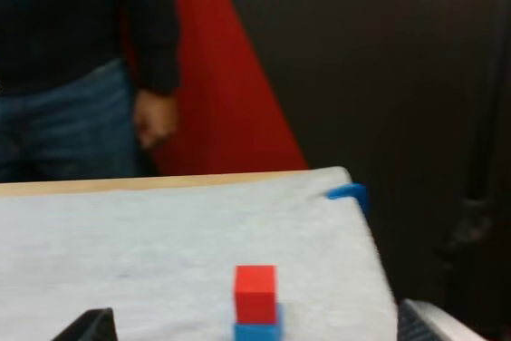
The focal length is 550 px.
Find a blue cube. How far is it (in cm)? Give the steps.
Position in the image: (257, 337)
Edges: (234, 332), (282, 332)
Span in the image = 282 - 234 = 48 px
True span ≈ 4.7 cm
Depth = focal length × true span / span in the image = 550 × 4.7 / 48 = 53.9 cm
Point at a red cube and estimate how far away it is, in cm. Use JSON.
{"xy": [254, 291], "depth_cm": 49.3}
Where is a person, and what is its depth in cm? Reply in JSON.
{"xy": [32, 92], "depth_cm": 90.7}
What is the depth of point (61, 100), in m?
0.931
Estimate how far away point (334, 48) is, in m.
1.196
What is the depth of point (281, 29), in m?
1.186
